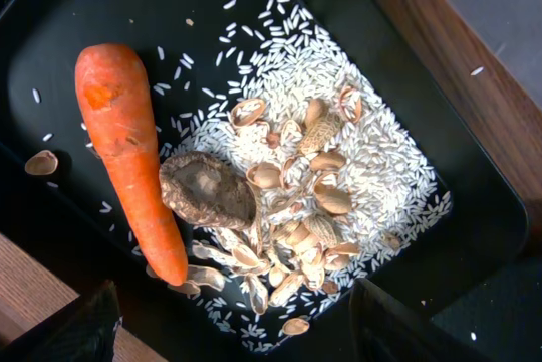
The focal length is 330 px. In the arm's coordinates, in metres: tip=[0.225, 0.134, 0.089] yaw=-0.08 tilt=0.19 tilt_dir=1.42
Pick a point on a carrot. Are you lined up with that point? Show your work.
Carrot: at (131, 151)
Spot straight below the gripper: (232, 211)
Gap right in the picture ≈ -0.048 m
Gap up in the picture ≈ 0.030 m
Picture right, in the arm's axes = (cos(yaw), sin(yaw)) = (cos(-0.08), sin(-0.08)) = (0.997, -0.080)
Picture up, in the arm's axes = (-sin(yaw), cos(yaw)) = (0.080, 0.997)
Move = gap right * picture right + gap up * picture up = -0.048 * (0.997, -0.080) + 0.030 * (0.080, 0.997) = (-0.045, 0.034) m
New position = tip + move = (0.225, 0.134) + (-0.045, 0.034) = (0.180, 0.168) m
Length of the move = sqrt((-0.045)^2 + 0.034^2) = 0.056 m
Lined up (within 0.02 m)? 0.056 >= 0.02, so no
